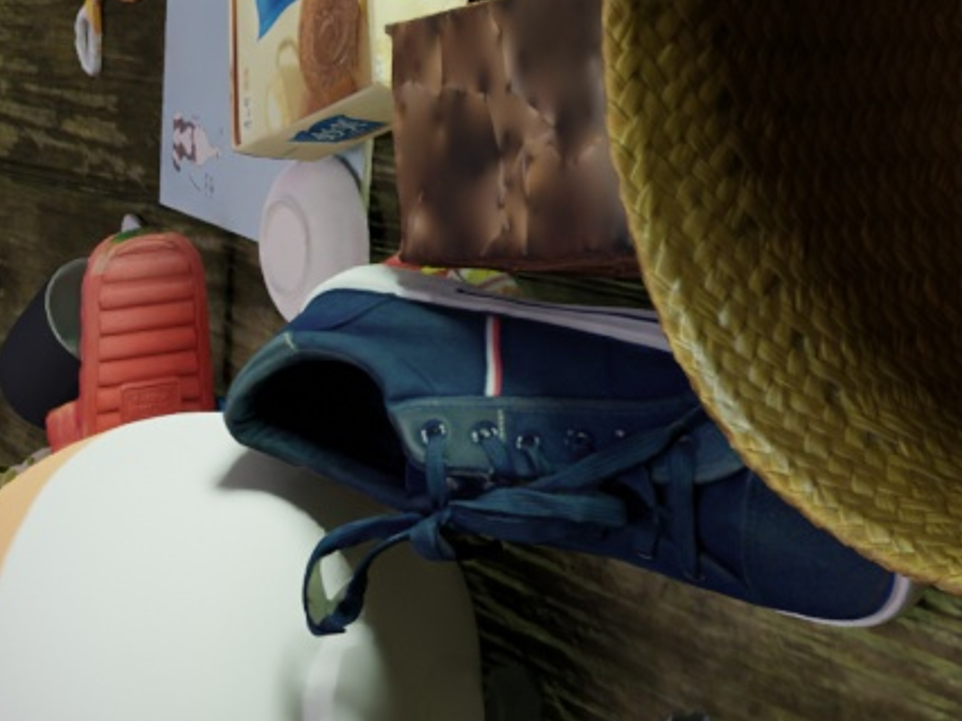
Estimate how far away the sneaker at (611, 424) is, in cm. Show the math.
Opposite edges: (226, 397), (911, 592)
True size across the view ~ 27.3 cm
Size in the image = sqrt((911 - 226)**2 + (592 - 397)**2) = 712 px
Focal length ~ 2070 px
Depth = focal length * true size / size in the image = 2070 * 27.3 / 712 = 79.4 cm
